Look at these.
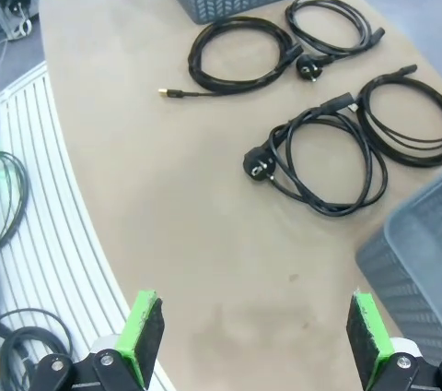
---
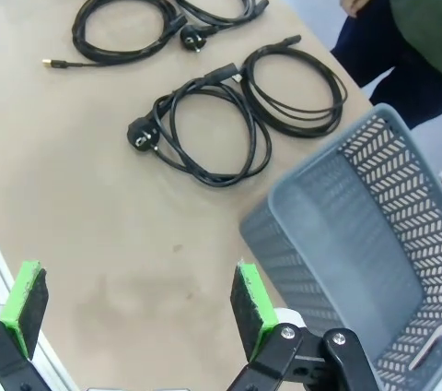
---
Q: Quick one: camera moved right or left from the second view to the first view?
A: Left.
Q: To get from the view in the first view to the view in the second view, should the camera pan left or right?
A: Right.
